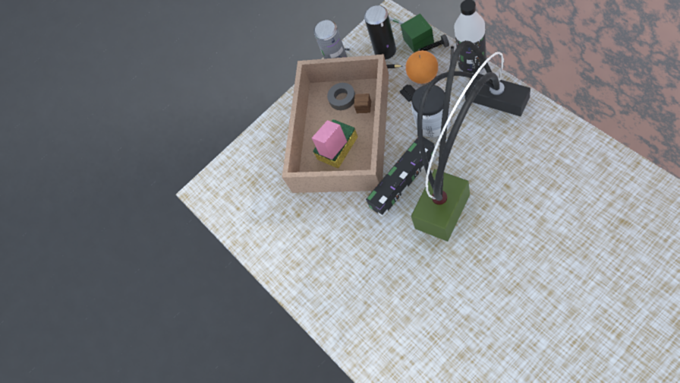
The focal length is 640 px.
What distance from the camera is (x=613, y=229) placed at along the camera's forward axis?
120.5 centimetres

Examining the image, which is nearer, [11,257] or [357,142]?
[357,142]

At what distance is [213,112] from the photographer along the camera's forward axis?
2.474 m

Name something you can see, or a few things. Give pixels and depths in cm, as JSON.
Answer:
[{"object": "block", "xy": [329, 139], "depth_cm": 132.0}, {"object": "can", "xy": [380, 31], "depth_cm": 140.7}, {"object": "box", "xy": [399, 178], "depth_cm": 130.6}, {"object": "plug", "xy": [407, 92], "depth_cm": 143.2}]

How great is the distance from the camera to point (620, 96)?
1.722m

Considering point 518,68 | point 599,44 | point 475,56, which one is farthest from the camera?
point 518,68

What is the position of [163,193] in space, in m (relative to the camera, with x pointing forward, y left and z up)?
(2.362, 0.655, -0.007)

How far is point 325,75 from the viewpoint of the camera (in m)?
1.487

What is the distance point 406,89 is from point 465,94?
0.448ft

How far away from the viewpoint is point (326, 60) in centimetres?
144.4

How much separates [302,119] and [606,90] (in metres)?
0.880

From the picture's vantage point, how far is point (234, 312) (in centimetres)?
208.9

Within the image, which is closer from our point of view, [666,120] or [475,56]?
[475,56]

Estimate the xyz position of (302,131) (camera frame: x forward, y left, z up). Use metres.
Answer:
(1.447, 0.085, 0.135)

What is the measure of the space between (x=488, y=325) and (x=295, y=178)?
48.5cm

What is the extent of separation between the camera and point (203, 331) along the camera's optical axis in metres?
2.085

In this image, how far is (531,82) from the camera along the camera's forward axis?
2.015 m

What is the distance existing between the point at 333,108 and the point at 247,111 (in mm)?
1033
